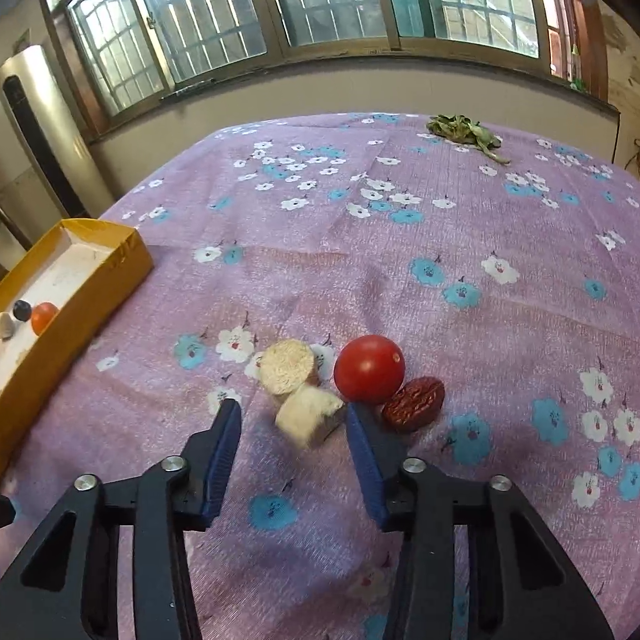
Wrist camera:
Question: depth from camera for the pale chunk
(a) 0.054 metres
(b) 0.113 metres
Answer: b

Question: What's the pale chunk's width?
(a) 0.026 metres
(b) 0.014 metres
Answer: a

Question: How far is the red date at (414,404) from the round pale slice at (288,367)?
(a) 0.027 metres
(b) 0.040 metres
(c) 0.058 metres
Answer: c

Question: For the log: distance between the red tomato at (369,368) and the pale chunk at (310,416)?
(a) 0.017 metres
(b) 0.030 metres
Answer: b

